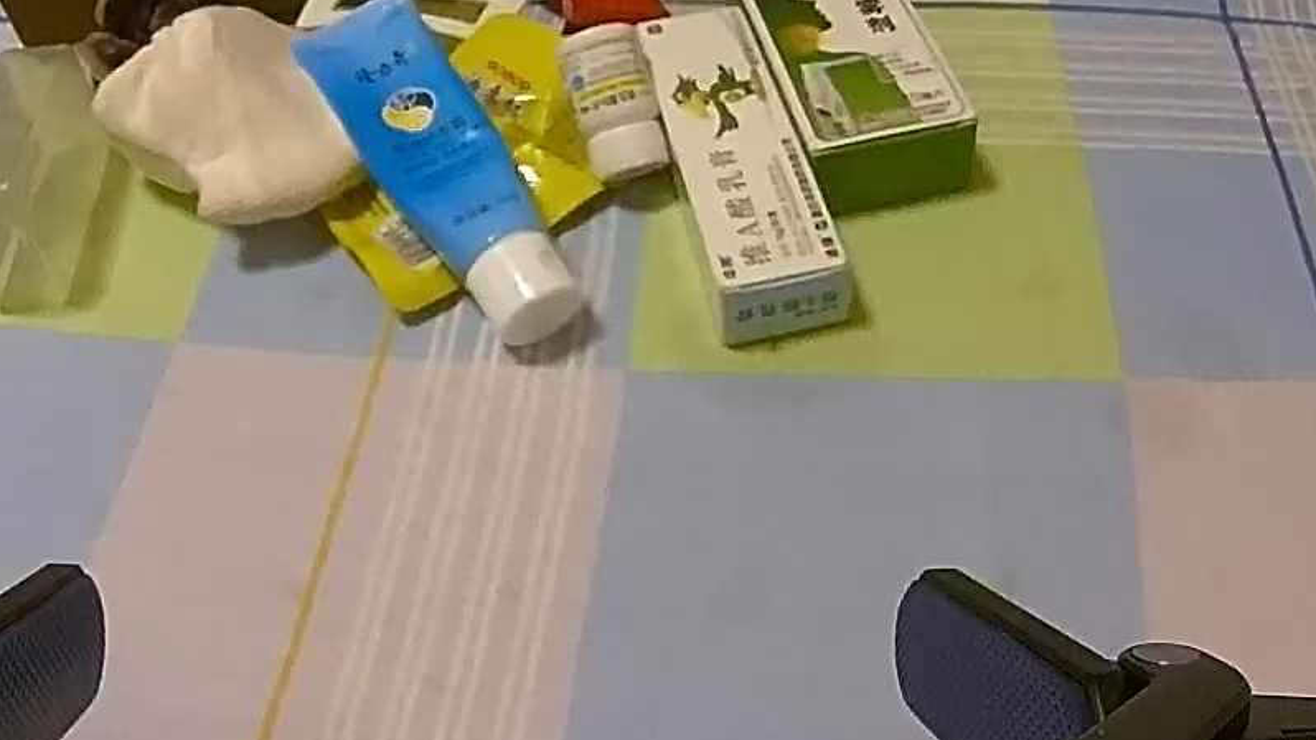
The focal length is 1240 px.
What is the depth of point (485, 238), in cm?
36.9
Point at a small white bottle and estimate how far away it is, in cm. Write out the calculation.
Location: (606, 68)
Edge pixels: (592, 26), (635, 175)
Size in pixels = sqrt((635 - 592)^2 + (175 - 26)^2) = 155 px
Real size ≈ 5.1 cm
Distance = focal length * real size / size in pixels = 1240 * 5.1 / 155 = 40.8 cm
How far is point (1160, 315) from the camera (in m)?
0.35
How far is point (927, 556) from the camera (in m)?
0.31
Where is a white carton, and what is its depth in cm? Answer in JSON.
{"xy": [770, 254], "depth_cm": 35.3}
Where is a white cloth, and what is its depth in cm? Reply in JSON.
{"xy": [213, 106], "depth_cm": 40.4}
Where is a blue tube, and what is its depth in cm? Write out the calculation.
Location: (404, 106)
Edge pixels: (394, 204), (500, 134)
Size in pixels = sqrt((500 - 394)^2 + (204 - 134)^2) = 127 px
Real size ≈ 4.2 cm
Distance = focal length * real size / size in pixels = 1240 * 4.2 / 127 = 41.0 cm
